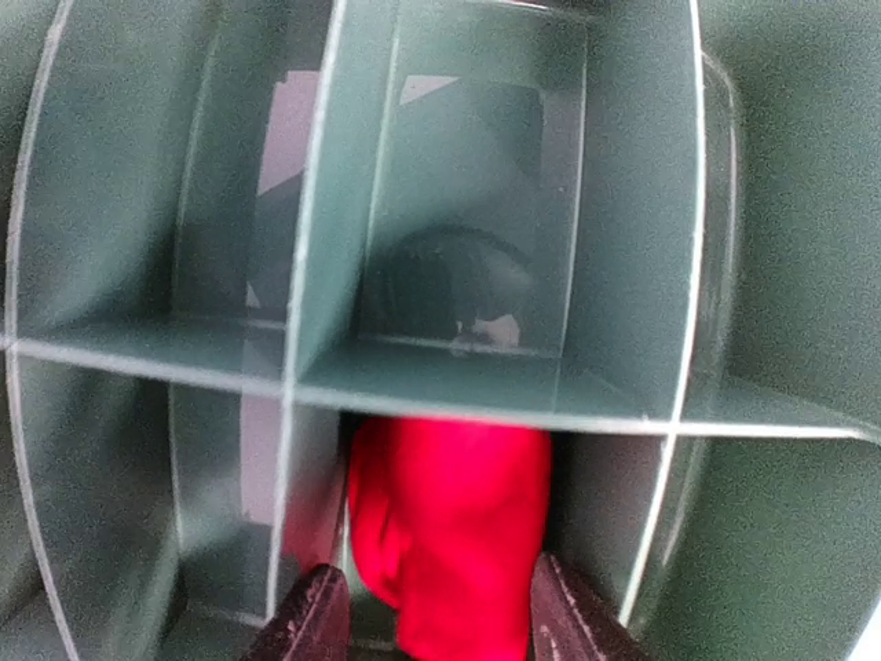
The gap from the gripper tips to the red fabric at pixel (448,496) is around 1.8 centimetres.
